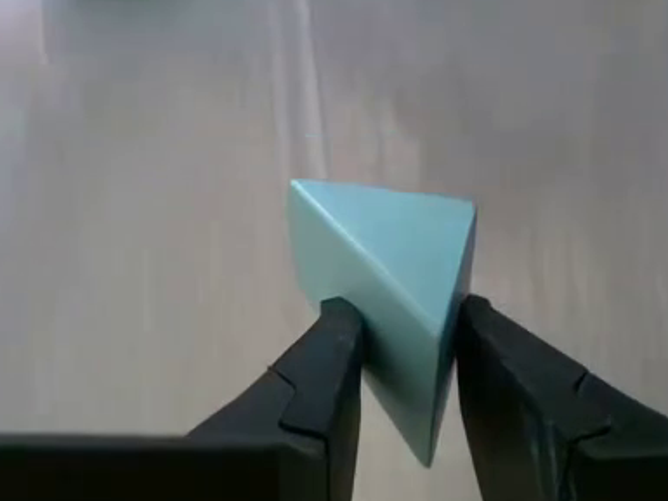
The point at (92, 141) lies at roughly 13.5 in from the camera.
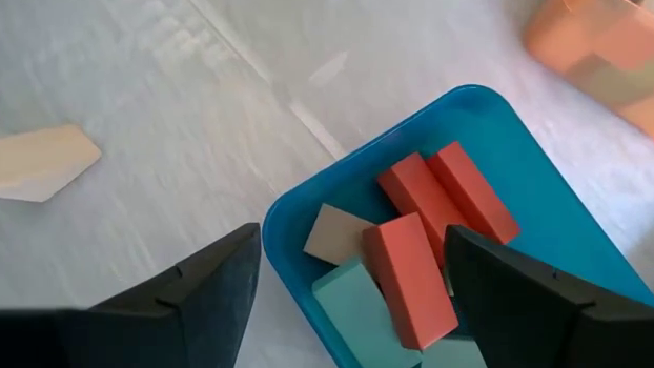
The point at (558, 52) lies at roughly 8.7 in from the camera.
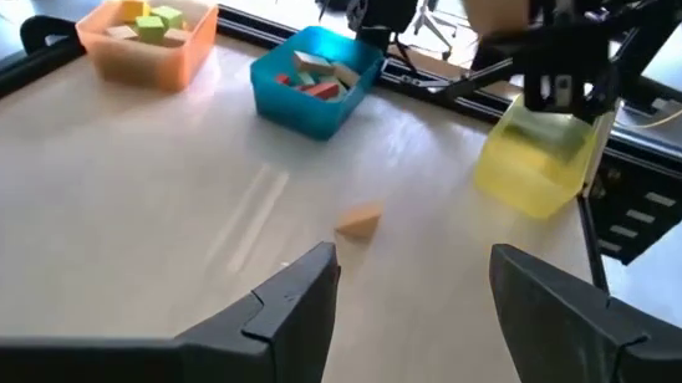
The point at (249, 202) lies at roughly 17.5 in from the camera.
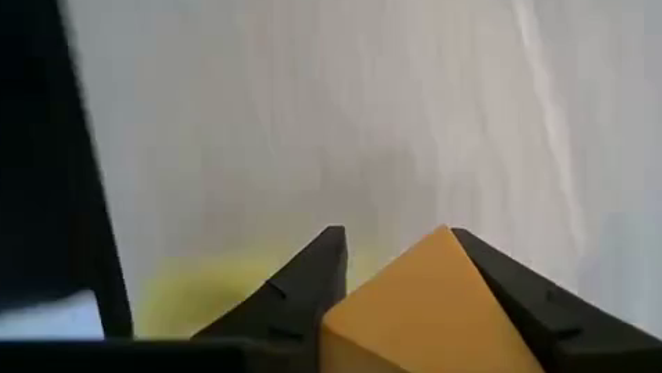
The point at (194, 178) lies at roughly 10.3 in from the camera.
